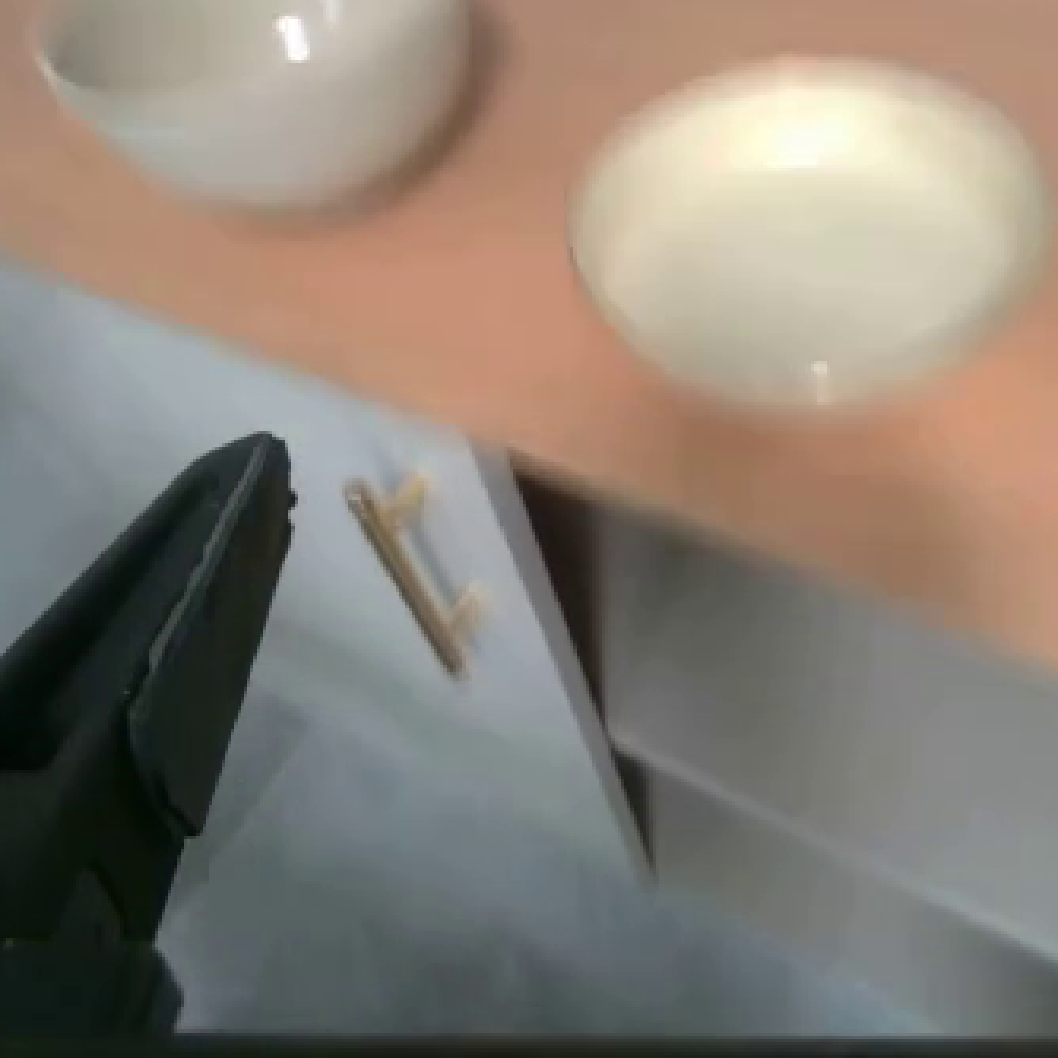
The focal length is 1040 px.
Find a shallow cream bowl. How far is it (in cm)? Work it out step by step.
Location: (809, 220)
Endpoints: (571, 234), (1046, 234)
Size in the image = 1046 - 571 = 475 px
True size ≈ 15.4 cm
Depth = focal length × true size / size in the image = 1040 × 15.4 / 475 = 33.7 cm
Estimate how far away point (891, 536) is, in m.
0.29
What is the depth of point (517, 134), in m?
0.42
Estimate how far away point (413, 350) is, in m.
0.36
